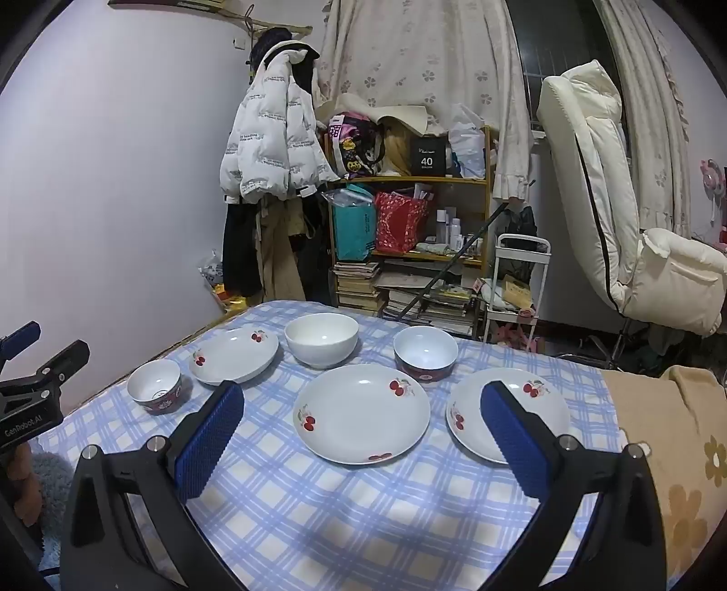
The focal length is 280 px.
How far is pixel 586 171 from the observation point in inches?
19.60

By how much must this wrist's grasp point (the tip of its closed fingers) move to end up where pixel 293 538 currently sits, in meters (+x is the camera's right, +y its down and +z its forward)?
(-0.074, 0.211, 0.080)

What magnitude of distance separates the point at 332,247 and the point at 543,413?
1090 mm

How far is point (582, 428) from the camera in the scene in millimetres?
291

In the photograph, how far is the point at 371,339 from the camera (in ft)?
1.869

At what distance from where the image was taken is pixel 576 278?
109.5 centimetres

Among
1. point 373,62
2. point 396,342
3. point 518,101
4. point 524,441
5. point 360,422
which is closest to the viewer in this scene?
point 524,441

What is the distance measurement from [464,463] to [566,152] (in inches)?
34.87

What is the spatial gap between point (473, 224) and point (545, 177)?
43.7 cm

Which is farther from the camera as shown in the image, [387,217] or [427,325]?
[427,325]

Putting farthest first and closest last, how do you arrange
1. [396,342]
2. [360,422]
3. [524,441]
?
[396,342] > [360,422] > [524,441]

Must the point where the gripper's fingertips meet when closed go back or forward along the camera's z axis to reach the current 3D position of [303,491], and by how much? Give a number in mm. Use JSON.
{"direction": "forward", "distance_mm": 138}

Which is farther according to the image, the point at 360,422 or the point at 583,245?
the point at 583,245

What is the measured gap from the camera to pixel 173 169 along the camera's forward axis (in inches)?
39.13

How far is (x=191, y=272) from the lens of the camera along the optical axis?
1.207m

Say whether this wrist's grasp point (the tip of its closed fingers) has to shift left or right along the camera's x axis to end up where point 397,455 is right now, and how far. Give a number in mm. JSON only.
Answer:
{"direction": "right", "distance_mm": 42}

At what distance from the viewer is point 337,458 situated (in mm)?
302

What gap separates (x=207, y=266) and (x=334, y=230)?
25.36 inches

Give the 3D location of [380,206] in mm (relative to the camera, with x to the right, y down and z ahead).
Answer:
(70, -398, 1120)

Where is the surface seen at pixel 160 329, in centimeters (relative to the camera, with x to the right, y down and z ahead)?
(-98.4, 13.2, 109.3)

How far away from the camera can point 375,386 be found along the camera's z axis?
1.411 feet

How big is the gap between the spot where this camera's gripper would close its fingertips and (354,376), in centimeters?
32.9

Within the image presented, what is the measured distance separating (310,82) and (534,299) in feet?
4.732

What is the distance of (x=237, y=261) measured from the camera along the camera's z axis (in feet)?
3.882

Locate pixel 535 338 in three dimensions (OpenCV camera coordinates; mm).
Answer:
(865, 185, 1214)

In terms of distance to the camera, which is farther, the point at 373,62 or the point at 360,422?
the point at 373,62

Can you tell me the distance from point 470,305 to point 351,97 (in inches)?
46.91
